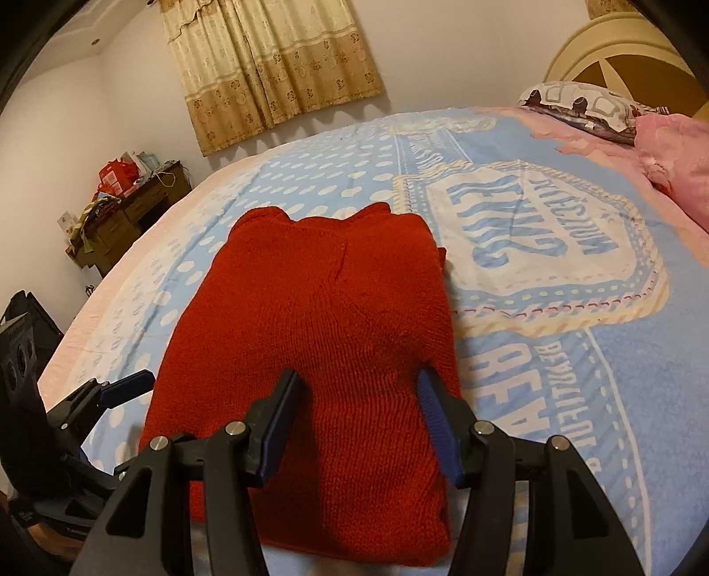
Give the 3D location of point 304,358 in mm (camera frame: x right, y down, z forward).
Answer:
(-26, 25, 127)

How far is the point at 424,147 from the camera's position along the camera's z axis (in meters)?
0.472

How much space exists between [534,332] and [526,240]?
0.107 metres

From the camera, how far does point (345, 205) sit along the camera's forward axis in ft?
1.121

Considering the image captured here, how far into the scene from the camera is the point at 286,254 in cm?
19.8

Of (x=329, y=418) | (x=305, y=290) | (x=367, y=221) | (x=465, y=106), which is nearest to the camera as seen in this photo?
(x=329, y=418)

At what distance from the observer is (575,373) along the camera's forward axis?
118 millimetres

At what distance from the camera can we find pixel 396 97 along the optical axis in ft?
5.087

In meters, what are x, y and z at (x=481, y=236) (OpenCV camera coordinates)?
(0.115, -0.065, 0.233)

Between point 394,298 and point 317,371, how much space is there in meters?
0.055

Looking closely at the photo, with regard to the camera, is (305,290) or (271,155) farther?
(271,155)

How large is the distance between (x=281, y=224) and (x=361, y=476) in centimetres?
21.0

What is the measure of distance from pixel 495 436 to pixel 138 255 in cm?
85.6

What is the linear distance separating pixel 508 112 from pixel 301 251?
991 millimetres

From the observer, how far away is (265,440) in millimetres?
71

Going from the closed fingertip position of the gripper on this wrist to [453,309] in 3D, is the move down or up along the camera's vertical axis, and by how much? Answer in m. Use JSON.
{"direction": "up", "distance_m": 0.033}

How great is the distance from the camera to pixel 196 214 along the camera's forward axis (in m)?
0.614

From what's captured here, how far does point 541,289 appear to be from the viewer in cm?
17.1

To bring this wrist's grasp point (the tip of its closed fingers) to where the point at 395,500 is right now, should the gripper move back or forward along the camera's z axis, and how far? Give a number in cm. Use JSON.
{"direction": "back", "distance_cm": 4.3}

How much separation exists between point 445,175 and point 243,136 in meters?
2.114

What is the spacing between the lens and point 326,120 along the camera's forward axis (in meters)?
1.735

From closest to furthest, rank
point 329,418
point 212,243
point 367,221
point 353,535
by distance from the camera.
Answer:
1. point 353,535
2. point 329,418
3. point 367,221
4. point 212,243

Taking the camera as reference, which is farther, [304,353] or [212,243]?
[212,243]

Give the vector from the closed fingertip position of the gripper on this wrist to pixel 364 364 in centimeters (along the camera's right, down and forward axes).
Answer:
(0.2, -1.0, -0.9)

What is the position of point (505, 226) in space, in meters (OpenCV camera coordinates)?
(0.146, -0.079, 0.235)

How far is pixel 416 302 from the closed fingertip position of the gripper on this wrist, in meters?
0.049

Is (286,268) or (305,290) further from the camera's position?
(286,268)
